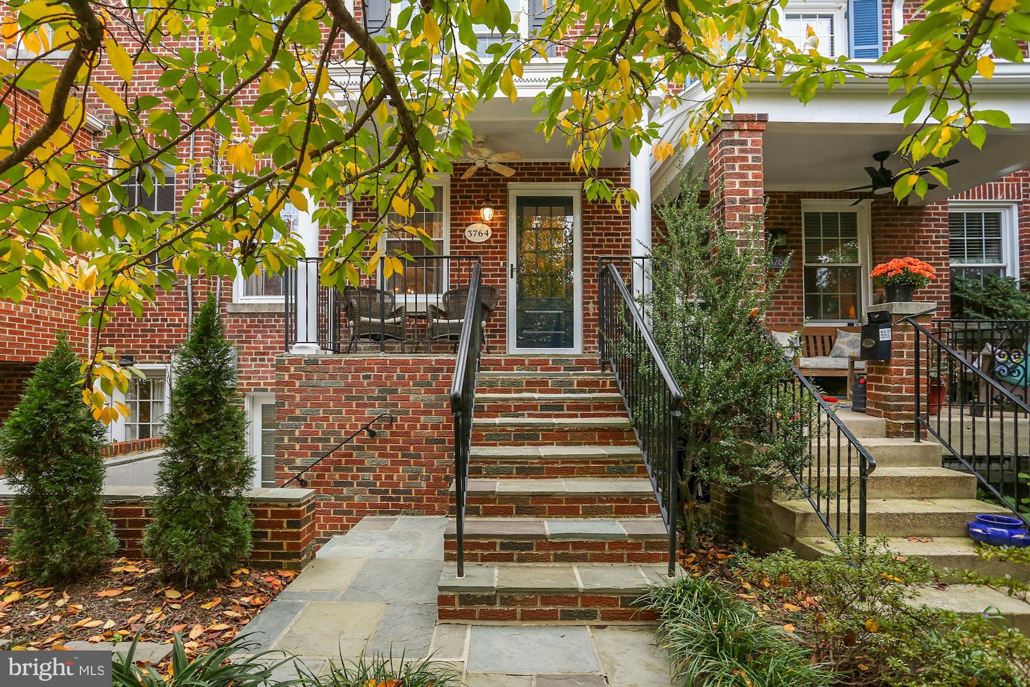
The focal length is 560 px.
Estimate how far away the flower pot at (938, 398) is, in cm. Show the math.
Endpoints: (940, 377), (929, 415)
Physical size ≈ 39.8 cm
Size in the image = sqrt((940 - 929)^2 + (415 - 377)^2) = 40 px
Depth = focal length * physical size / size in the image = 560 * 39.8 / 40 = 557.2 cm
